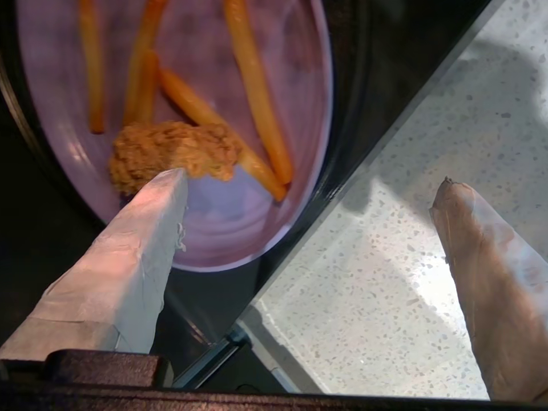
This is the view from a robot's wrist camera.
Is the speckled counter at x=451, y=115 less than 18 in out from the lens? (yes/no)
Yes.
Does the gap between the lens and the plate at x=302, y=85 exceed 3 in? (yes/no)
Yes.
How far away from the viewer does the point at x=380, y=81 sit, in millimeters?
153 mm.
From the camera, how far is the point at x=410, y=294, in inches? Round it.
9 in.
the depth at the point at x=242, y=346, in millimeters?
292 mm.
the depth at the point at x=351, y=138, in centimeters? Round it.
17 cm.
